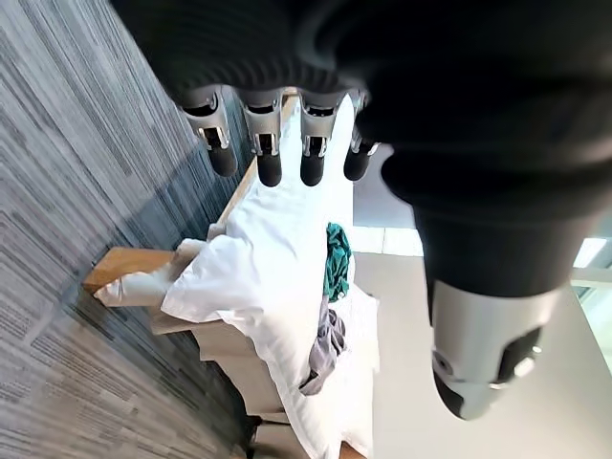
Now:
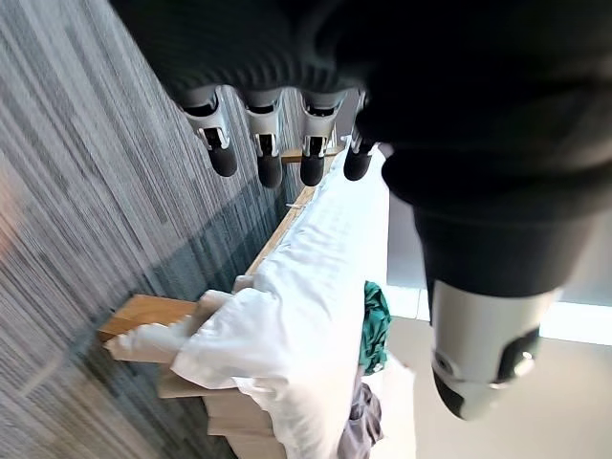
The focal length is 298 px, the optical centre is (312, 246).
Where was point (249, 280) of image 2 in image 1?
[221, 228]
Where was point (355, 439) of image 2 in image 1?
[322, 351]
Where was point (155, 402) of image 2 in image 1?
[148, 340]
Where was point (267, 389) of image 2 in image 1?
[246, 318]
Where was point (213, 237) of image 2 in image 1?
[181, 187]
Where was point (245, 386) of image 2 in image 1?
[227, 317]
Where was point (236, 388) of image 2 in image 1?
[220, 320]
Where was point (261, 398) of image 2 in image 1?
[242, 325]
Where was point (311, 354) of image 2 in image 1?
[282, 288]
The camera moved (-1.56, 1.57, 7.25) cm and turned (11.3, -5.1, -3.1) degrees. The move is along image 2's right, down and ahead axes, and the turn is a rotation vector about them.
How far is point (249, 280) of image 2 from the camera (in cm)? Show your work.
In image 1: (221, 228)
Lens distortion: small
Without the rotation = (221, 228) rotated by (-11.3, 5.1, 3.1) degrees = (248, 283)
Parallax in y = 283 - 280 = 3 px, too small to triangulate
Estimated depth ~ 75.1 cm
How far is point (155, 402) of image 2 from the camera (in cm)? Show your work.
In image 1: (148, 340)
Lens distortion: small
Without the rotation = (148, 340) rotated by (-11.3, 5.1, 3.1) degrees = (163, 395)
Parallax in x = 163 - 155 = 8 px, too small to triangulate
Estimated depth ~ 87.2 cm
